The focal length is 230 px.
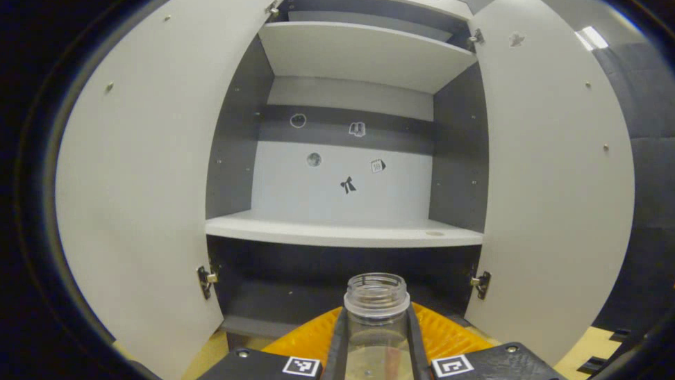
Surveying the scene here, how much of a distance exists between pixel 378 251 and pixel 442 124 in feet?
1.48

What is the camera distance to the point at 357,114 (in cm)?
61.3

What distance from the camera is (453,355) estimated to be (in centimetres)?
6.6

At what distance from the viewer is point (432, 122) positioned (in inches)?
24.65

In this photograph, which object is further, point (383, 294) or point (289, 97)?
point (289, 97)

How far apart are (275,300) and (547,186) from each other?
559 mm

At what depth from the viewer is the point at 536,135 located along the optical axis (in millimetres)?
213

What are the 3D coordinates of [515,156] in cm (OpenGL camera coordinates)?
(27.3, 6.3, -26.1)

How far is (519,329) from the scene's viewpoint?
0.18 meters

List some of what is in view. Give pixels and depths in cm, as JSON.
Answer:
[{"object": "bottle", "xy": [378, 344], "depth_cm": 10.4}]

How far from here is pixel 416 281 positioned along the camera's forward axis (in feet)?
1.78

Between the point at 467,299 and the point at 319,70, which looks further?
the point at 319,70

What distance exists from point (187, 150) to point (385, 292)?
291mm

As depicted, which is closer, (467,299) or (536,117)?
(536,117)

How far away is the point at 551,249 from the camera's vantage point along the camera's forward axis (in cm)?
17.3

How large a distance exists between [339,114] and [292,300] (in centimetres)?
56.4

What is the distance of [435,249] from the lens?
503mm

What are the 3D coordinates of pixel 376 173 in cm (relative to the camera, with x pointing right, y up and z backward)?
(11.1, 5.4, -62.2)
